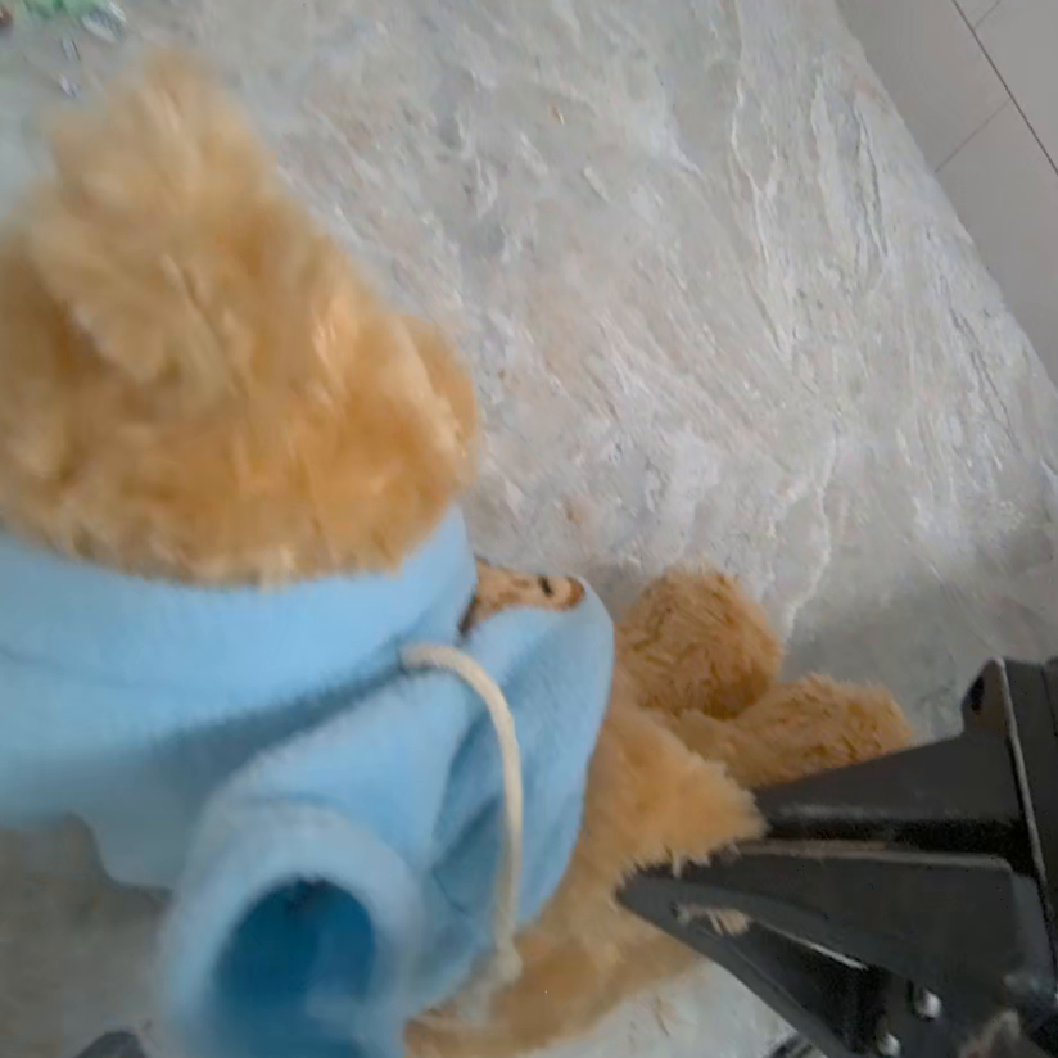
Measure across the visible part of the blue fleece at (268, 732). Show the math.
Actual size ≈ 8.9 cm
Endpoints: (53, 555), (488, 913)
Apparent size = √((488 − 53)² + (913 − 555)²) = 563 px
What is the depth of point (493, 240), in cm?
39.4
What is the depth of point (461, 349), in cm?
36.1
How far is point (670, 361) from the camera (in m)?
0.421
